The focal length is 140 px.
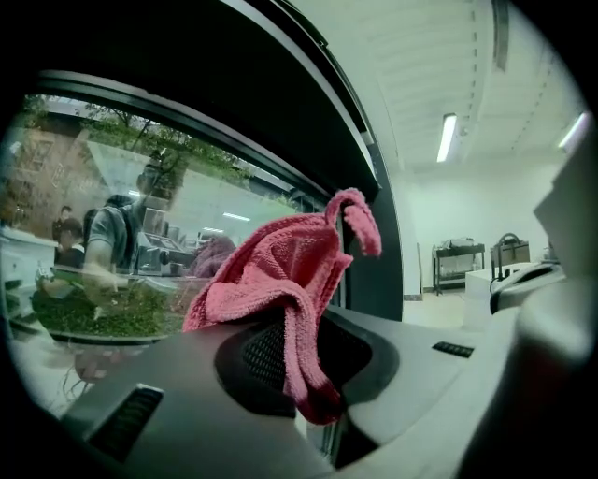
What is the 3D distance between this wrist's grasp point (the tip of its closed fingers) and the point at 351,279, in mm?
149

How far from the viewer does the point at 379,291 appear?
0.653 feet

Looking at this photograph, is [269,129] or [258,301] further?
[269,129]

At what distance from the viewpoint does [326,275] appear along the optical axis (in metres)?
0.084

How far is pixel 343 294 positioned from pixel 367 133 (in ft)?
0.949

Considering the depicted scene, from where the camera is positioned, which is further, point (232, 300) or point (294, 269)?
point (294, 269)

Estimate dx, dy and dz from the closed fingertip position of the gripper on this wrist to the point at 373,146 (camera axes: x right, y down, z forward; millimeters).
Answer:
(135, -230, 121)

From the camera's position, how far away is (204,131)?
9.3 centimetres

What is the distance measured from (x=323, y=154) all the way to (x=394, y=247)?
170mm

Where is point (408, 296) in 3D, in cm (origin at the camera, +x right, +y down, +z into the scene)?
(187.0, 103.1, 197.9)

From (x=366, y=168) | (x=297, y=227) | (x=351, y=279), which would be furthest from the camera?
(x=351, y=279)

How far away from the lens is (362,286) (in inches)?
8.61

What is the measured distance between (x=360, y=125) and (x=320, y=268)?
240 millimetres

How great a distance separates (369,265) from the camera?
0.217 m

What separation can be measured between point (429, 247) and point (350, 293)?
3.068 m

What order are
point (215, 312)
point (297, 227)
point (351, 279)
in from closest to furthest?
point (215, 312)
point (297, 227)
point (351, 279)

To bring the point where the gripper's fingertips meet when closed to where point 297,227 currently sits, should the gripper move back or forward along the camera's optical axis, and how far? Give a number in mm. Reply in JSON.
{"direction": "back", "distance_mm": 24}

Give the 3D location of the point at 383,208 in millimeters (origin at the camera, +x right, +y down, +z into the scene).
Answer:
(139, -47, 214)

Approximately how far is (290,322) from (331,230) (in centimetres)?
5.9

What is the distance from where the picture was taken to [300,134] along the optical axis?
0.373 ft

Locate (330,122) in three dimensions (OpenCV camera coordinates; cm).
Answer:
(2.6, -9.9, 10.1)

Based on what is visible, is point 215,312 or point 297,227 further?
point 297,227

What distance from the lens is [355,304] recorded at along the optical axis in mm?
220

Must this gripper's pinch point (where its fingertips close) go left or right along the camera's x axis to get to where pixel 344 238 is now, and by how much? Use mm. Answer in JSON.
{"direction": "right", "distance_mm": 73}

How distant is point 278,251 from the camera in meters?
0.085

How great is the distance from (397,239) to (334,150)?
0.529 ft

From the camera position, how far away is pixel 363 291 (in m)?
0.215
